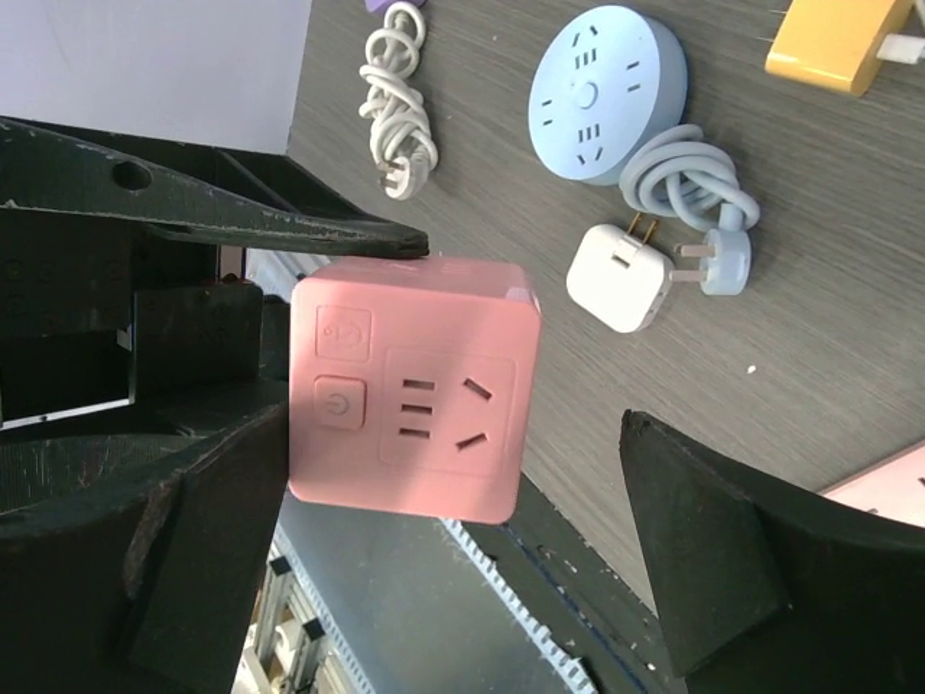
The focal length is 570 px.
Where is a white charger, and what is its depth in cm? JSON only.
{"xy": [617, 278], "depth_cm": 36.5}
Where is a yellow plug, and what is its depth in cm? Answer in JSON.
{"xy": [830, 39], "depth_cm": 25.3}
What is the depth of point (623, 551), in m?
0.414
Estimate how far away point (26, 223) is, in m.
0.154
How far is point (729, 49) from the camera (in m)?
0.309
